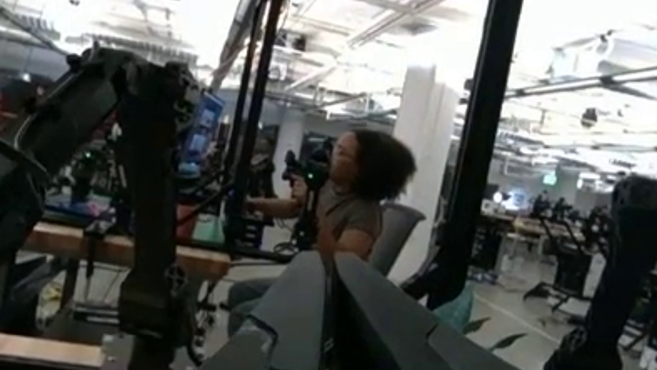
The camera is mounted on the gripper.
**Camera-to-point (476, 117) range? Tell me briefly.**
Around 71 cm.

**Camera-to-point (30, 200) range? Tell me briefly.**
Around 35 cm.

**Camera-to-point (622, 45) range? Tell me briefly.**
Around 441 cm.

